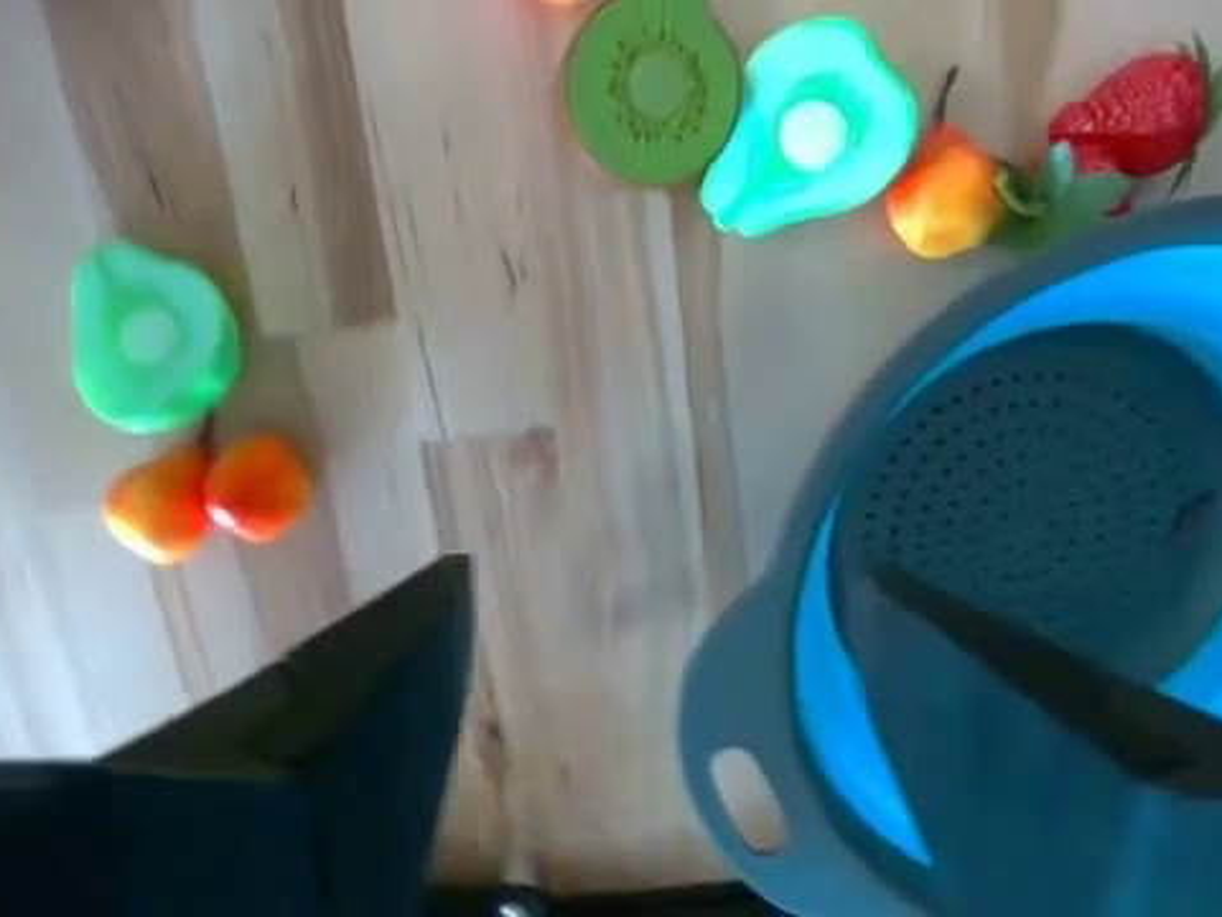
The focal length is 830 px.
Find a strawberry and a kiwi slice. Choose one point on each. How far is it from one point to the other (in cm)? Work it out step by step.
Strawberry: at (1144, 108), depth ≈ 22.0 cm
Kiwi slice: at (653, 92), depth ≈ 21.1 cm
Gap across the image ≈ 13.3 cm
Depth gap = 22.0 - 21.1 = 0.9 cm
Total distance = √(gap across the image² + depth gap²) = √(13.3² + 0.9²) = 13.3 cm
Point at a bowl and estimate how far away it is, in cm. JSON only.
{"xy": [1090, 485], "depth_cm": 26.4}
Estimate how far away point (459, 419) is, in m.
0.266
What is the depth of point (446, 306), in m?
0.257
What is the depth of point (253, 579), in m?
0.280
